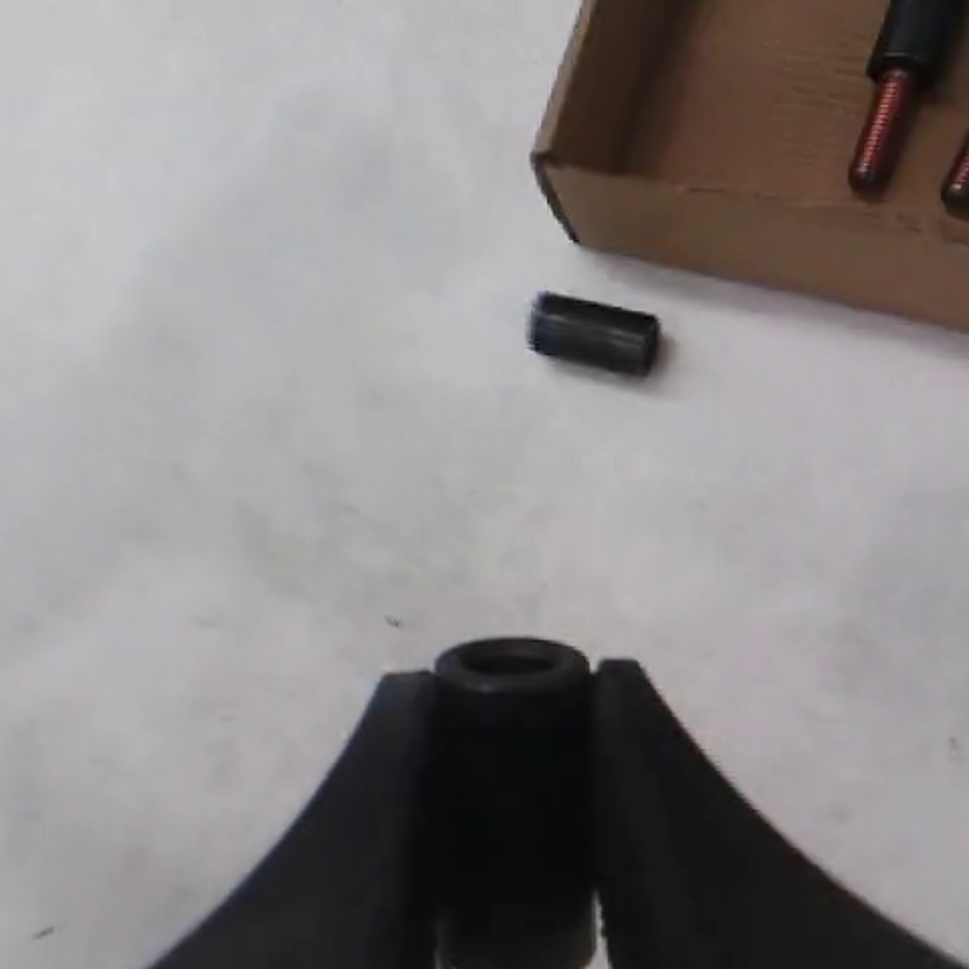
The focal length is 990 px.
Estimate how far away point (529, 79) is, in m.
0.316
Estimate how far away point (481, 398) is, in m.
0.294
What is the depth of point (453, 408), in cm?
29.6
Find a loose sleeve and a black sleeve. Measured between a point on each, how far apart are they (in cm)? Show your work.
Loose sleeve: pixel (594, 334), depth ~ 27.9 cm
Black sleeve: pixel (513, 677), depth ~ 10.3 cm
Offset across the image ~ 6.0 cm
Depth offset = 27.9 - 10.3 = 17.6 cm
Total distance = sqrt(offset across the image**2 + depth offset**2) = sqrt(6.0**2 + 17.6**2) = 18.6 cm
